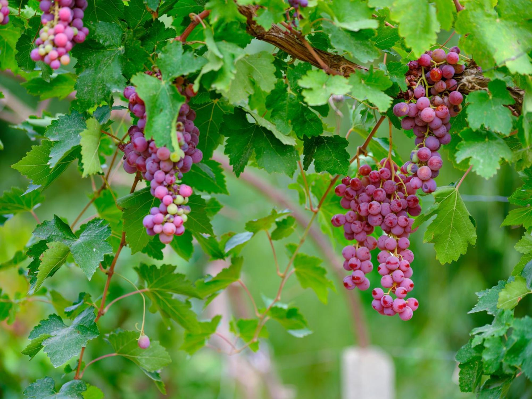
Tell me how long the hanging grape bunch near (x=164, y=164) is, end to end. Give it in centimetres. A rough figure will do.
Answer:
Around 22 cm.
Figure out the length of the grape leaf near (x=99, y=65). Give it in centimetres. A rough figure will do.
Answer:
Around 15 cm.
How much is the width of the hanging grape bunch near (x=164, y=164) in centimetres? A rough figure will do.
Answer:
Around 10 cm.
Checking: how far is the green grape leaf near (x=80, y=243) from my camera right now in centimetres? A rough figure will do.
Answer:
Around 108 cm.
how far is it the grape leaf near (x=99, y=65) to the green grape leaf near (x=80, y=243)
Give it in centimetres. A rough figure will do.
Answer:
Around 25 cm.
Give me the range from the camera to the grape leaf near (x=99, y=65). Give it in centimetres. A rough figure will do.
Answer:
Around 102 cm.
